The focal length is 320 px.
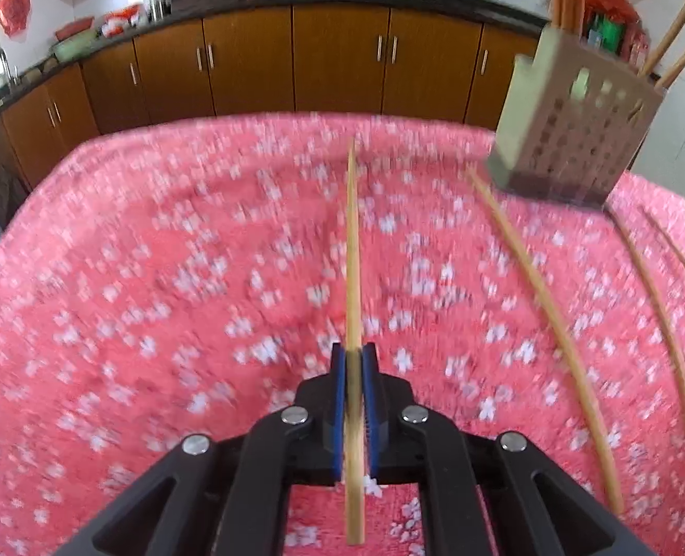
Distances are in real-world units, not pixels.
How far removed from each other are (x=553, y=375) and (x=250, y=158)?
266mm

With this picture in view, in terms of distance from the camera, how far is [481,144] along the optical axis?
0.918ft

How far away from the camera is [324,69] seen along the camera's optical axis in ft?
3.629

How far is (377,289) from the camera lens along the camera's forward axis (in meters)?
0.167

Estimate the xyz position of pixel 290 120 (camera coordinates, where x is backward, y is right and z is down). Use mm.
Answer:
(-298, -54, -162)

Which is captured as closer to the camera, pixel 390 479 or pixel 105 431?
pixel 390 479

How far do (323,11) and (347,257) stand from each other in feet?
4.095

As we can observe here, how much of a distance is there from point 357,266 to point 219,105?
1.434m

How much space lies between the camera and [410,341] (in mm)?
148

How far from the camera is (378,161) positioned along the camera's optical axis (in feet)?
0.808

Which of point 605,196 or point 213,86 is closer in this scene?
point 605,196

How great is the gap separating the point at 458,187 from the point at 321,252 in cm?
12.6

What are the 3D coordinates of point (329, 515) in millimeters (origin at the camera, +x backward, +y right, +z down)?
(-98, -6, 92)

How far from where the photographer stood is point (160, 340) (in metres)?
0.142

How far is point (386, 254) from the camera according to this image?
0.183m

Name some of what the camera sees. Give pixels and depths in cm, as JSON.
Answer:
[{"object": "holder", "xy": [568, 139], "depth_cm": 18.3}, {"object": "chopstick", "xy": [352, 248], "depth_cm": 16.5}]

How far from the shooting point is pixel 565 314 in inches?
6.17

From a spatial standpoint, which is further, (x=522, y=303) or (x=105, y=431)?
(x=522, y=303)
